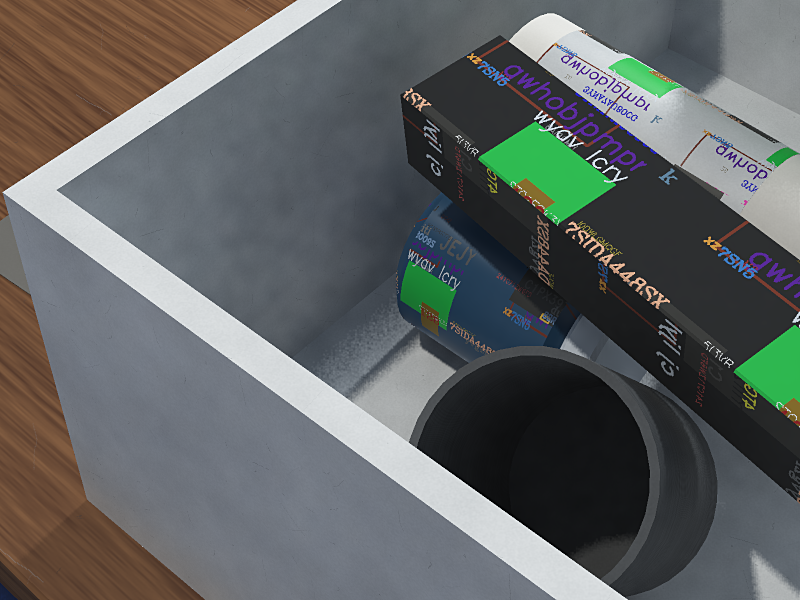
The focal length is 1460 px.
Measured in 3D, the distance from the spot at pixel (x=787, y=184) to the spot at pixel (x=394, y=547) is 21.6 cm.
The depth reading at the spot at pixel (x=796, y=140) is 72.4 cm.
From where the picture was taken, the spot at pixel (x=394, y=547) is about 41.0 cm away.
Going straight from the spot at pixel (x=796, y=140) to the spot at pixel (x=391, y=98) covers 24.3 cm.
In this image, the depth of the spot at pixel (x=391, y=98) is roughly 58.4 cm.
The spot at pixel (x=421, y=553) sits 40.0 cm from the camera.
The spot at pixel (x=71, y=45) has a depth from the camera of 77.6 cm.
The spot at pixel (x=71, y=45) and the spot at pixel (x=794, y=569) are 45.7 cm apart.
